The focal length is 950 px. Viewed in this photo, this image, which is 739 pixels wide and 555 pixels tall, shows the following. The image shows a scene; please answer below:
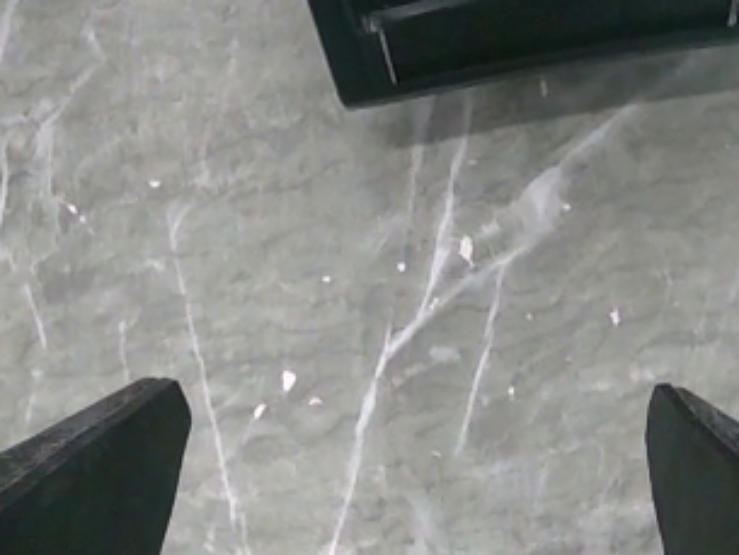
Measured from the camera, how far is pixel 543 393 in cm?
28.3

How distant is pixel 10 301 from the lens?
30.1 cm

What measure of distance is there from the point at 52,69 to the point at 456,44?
5.08 inches

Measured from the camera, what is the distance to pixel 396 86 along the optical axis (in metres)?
0.252

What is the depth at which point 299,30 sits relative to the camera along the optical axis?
28.5cm

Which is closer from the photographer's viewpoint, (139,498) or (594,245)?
(139,498)

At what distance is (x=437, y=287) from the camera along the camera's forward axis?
285mm

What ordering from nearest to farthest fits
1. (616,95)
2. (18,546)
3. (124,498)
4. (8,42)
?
(18,546)
(124,498)
(616,95)
(8,42)

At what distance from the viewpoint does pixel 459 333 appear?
0.285 meters

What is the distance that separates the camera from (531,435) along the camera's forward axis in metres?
0.284

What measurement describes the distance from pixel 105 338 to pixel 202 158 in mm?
63

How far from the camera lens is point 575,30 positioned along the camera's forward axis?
9.45 inches

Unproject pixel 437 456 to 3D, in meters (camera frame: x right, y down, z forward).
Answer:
(0.021, 0.055, 0.288)

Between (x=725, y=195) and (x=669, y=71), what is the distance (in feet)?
0.131

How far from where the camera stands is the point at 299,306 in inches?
11.43

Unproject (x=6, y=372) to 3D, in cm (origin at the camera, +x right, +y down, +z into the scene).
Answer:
(-11.2, 2.9, 30.3)

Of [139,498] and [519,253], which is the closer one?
[139,498]

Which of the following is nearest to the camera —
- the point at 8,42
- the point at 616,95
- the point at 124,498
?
the point at 124,498

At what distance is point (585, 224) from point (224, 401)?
122 mm

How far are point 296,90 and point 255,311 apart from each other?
67 millimetres

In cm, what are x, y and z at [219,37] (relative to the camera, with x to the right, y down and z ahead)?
(-4.4, -7.1, 28.8)

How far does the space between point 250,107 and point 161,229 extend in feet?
0.150
